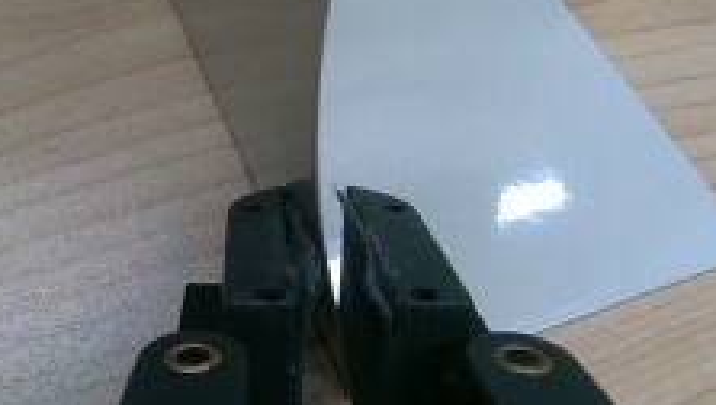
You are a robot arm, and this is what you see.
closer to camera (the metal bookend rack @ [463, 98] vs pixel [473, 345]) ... pixel [473, 345]
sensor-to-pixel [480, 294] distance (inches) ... 5
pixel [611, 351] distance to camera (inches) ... 5
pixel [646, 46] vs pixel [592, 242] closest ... pixel [592, 242]
